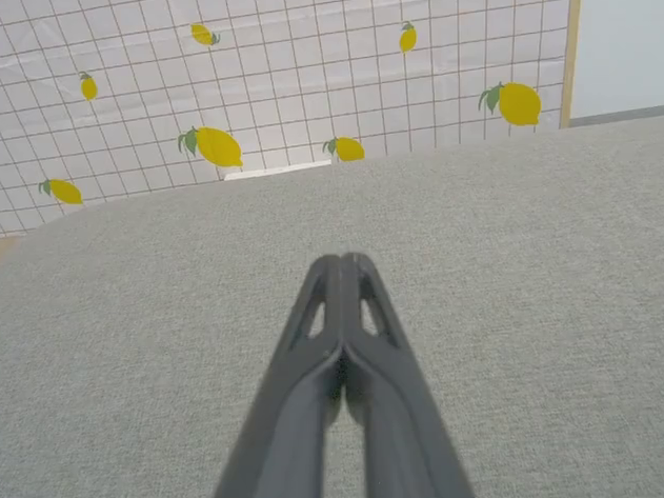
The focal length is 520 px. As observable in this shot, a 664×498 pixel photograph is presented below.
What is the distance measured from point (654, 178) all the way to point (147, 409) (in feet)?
1.27

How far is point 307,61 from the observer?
3.035 feet

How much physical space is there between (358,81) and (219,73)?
10.08 inches

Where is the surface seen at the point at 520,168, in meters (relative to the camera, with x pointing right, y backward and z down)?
(0.159, -0.435, -0.068)

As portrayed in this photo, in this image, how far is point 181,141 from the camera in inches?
39.52

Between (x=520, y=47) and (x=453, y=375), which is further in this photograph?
(x=520, y=47)

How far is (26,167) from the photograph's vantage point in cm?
102.3

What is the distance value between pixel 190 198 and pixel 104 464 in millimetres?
280

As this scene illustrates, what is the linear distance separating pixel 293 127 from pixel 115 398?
77.6 centimetres

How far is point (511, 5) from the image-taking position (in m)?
0.89

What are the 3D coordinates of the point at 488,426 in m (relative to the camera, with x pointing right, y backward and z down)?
(0.073, -0.242, 0.082)

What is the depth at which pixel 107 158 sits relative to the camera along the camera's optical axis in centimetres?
101.6

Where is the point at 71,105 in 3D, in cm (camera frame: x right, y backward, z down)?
(-49.5, -95.2, -27.3)

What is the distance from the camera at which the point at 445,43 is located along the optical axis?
918 mm

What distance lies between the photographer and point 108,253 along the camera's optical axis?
1.397 feet

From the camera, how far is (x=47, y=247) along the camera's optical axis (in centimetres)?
46.9

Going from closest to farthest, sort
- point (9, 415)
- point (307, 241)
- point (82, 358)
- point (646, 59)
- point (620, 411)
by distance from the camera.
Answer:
point (620, 411), point (9, 415), point (82, 358), point (307, 241), point (646, 59)

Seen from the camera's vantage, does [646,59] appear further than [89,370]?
Yes

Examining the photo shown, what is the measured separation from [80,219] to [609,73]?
3.717 ft

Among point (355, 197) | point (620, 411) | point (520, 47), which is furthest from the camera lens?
point (520, 47)

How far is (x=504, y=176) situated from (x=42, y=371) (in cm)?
37.1

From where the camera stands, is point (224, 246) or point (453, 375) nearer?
point (453, 375)

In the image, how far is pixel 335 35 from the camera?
90.1 cm
